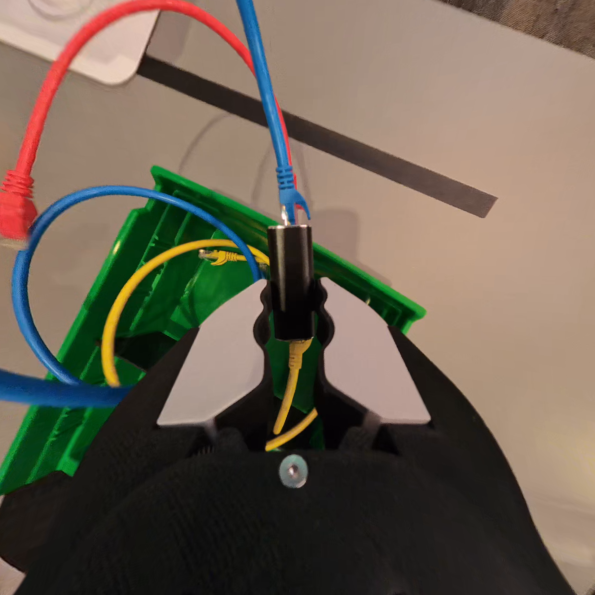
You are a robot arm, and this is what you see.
How far does the point at x=7, y=184 sit from the point at x=293, y=432 in m? Use a full sentence.
Answer: Between the point at x=293, y=432 and the point at x=7, y=184, the distance is 0.210 m.
distance camera the point at x=509, y=203
I need it in m. Use a full sentence.
Answer: The distance from the camera to the point at x=509, y=203 is 0.255 m.
Quick one: how much further out is the point at x=531, y=254 than the point at x=296, y=362 in m? Use a full sentence.
Answer: In this image, the point at x=531, y=254 is behind the point at x=296, y=362 by roughly 0.106 m.
I need the depth offset of the point at x=453, y=88 relative to the point at x=293, y=432, please. I need it in m. Use a full sentence.
Answer: Seen from the camera, the point at x=453, y=88 lies further off than the point at x=293, y=432 by about 0.083 m.
how far between the point at x=531, y=254 and the point at x=509, y=203
I need it in m. Use a full sentence.
Answer: Measured in 3D, the distance from the point at x=531, y=254 to the point at x=509, y=203 is 0.056 m.
So how far away from us is the point at x=7, y=184 in this picture in m? Use a full sentence.
Answer: The estimated depth of the point at x=7, y=184 from the camera is 0.123 m.
